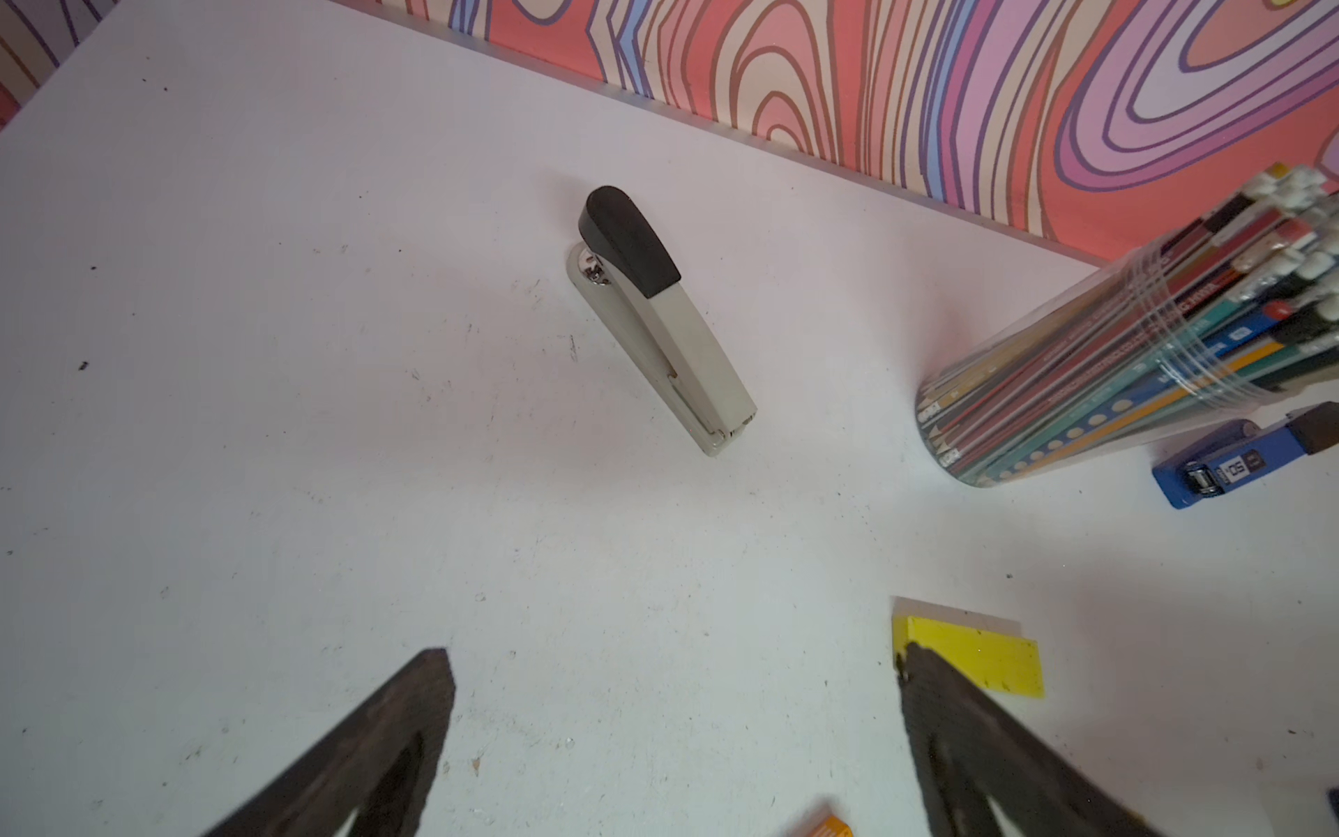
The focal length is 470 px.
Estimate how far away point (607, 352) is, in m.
0.283
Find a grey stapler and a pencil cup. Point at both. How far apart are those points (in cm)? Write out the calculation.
Grey stapler: at (621, 266), depth ≈ 24.6 cm
Pencil cup: at (1104, 373), depth ≈ 22.2 cm
Offset in the image plane ≈ 23.8 cm
Depth offset = 24.6 − 22.2 = 2.4 cm
Straight-line distance = √(offset in the image plane² + depth offset²) = √(23.8² + 2.4²) = 23.9 cm
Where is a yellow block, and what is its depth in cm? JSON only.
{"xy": [997, 660], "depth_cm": 26.2}
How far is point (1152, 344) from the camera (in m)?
0.202
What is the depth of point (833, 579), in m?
0.270
